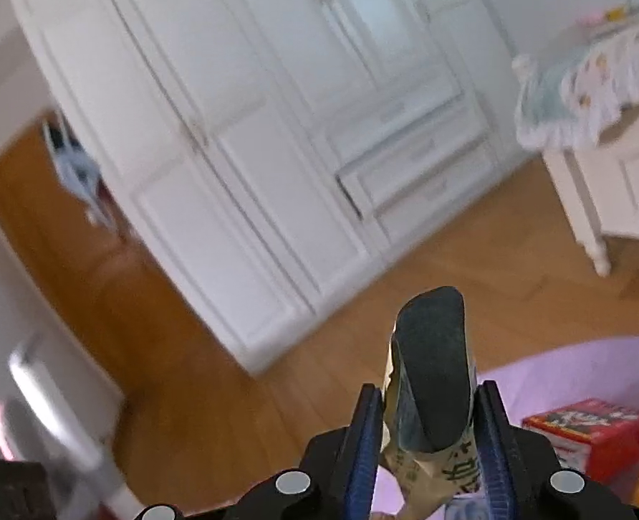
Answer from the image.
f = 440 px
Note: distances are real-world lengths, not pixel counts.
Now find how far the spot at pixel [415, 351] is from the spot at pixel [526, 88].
112.7 centimetres
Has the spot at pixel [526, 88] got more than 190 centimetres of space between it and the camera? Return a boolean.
false
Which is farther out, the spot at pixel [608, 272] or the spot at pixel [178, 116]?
the spot at pixel [178, 116]
